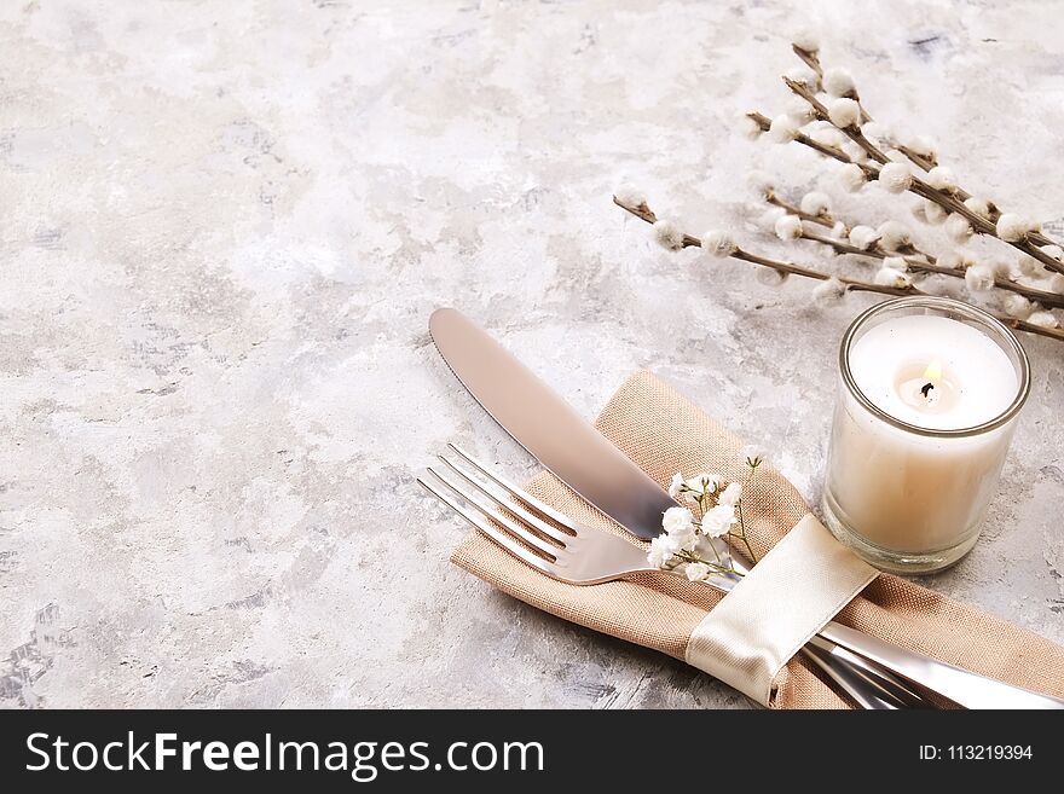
### How wide does the hand have to open to take the fork tine at [491, 532] in m? Return JSON.
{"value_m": 0.003}

### How long is it, the fork tine at [491, 532] in m? Return JSON.
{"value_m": 0.051}

### Give your best guess for how wide the knife at [549, 427] is. Use m. Return JSON.
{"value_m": 0.020}

### Not the length, the width: how wide is the glass candle holder at [920, 429] in m? Return JSON.
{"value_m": 0.052}

### Determine the physical width of the small flower sprig at [707, 525]. Use m. Return JSON.
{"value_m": 0.032}

### Sanity check: how long is the glass candle holder at [920, 429] really in m? Return JSON.
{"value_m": 0.082}

### The glass candle holder at [920, 429] from the fork at [620, 563], distance in m? Return JSON.
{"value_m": 0.101}

